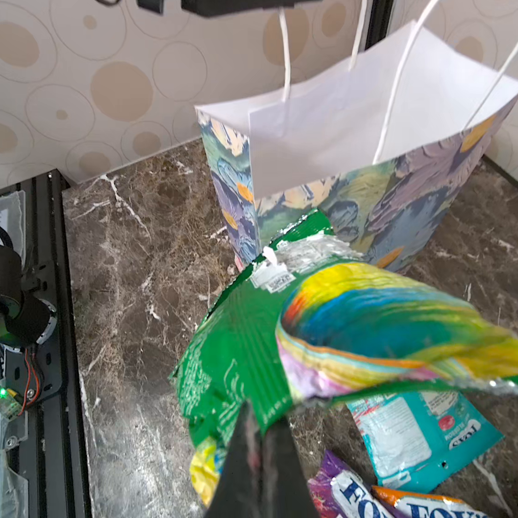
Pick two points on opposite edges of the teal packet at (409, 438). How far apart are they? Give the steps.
Actual span ~ 12.6 cm
Edges: (369, 455), (477, 411)
Span in the image = sqrt((477 - 369)**2 + (455 - 411)**2) = 117 px
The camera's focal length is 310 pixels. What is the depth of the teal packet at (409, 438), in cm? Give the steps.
Distance from the camera = focal length * actual span / span in the image = 310 * 12.6 / 117 = 33.4 cm
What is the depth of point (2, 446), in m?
0.362
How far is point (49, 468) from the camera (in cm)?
35.0
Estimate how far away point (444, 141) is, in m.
0.206
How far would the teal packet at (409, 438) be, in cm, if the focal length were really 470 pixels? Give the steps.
Distance from the camera = focal length * actual span / span in the image = 470 * 12.6 / 117 = 50.6 cm
